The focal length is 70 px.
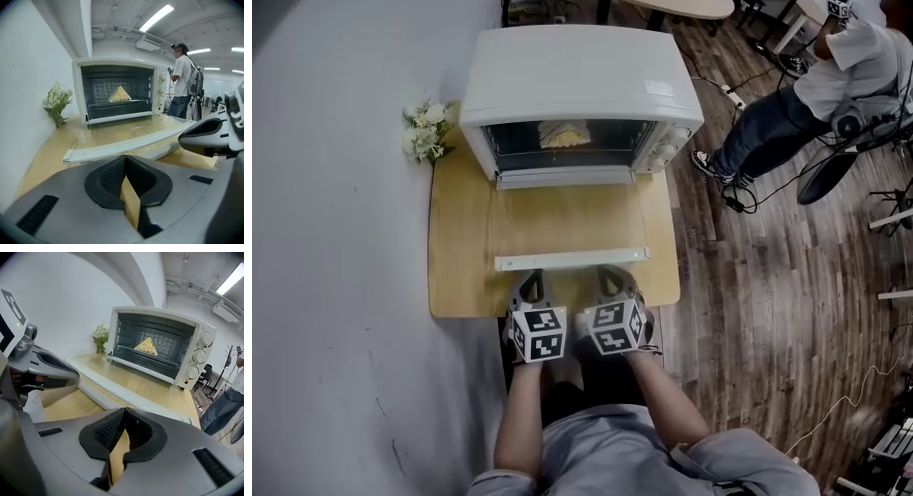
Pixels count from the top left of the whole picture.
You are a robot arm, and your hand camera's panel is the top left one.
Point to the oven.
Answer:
[117,88]

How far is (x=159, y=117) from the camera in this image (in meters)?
0.369

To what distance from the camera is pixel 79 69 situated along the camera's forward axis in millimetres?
198

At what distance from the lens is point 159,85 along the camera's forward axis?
0.993 feet

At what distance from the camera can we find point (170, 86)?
333.7 centimetres

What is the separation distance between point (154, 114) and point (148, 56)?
12.801 ft

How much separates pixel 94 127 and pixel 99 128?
2.7 cm

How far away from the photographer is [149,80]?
323 mm

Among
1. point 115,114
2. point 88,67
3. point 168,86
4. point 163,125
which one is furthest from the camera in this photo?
point 168,86

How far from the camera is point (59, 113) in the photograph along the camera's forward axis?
0.967 ft

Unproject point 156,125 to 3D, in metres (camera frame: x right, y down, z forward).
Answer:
(0.148, 0.016, 0.289)

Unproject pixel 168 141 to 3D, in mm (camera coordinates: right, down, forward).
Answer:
(144, 61, 196)

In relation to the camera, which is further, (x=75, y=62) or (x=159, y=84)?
(x=159, y=84)

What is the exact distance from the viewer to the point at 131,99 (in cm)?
34.4

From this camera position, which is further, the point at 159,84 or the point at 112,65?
the point at 159,84

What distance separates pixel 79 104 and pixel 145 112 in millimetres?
299

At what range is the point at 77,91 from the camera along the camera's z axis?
8.68 inches

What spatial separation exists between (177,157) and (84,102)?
1.138 feet
